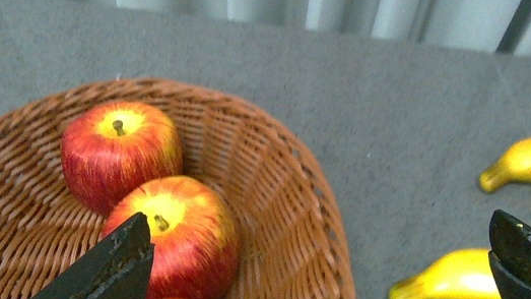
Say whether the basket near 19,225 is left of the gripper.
Yes
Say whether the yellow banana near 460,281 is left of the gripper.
No
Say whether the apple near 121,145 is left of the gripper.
Yes
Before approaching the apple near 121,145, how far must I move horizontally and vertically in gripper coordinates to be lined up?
The alignment correction needed for the apple near 121,145 in the end effector's frame is 98 millimeters to the left and 55 millimeters down.
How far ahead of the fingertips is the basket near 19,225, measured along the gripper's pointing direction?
The gripper's remaining advance to be level with the basket near 19,225 is 117 millimeters.
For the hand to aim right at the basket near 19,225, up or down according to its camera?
To aim directly at the basket near 19,225, the end effector must shift, in its own camera frame, down.
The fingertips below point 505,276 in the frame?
No.
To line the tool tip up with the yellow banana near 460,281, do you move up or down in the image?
In my own camera frame, to point at the yellow banana near 460,281 I have to go down.
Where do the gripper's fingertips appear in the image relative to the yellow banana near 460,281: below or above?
The gripper's fingertips appear above the yellow banana near 460,281 in the image.
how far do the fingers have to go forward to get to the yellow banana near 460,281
The approach-axis offset between the TCP and the yellow banana near 460,281 is 88 millimeters.
